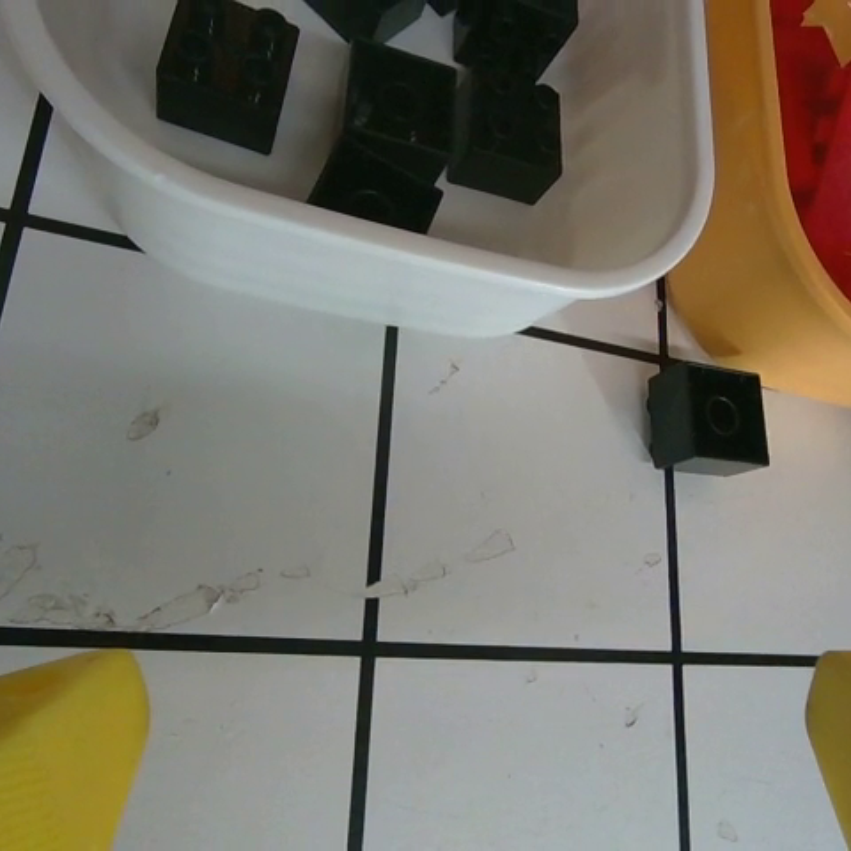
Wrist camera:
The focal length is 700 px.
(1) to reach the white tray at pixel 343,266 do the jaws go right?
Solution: no
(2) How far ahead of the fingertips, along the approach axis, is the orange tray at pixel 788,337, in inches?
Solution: about 5.4 inches
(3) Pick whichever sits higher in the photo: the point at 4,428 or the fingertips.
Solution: the point at 4,428
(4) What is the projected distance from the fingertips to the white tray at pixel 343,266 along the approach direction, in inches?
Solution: about 3.5 inches
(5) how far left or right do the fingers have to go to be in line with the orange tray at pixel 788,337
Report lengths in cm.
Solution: 9.8 centimetres to the right
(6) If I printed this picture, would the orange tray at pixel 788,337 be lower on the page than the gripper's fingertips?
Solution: no
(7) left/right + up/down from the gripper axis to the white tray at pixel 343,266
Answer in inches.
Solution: 1.1 inches to the left, 1.4 inches up
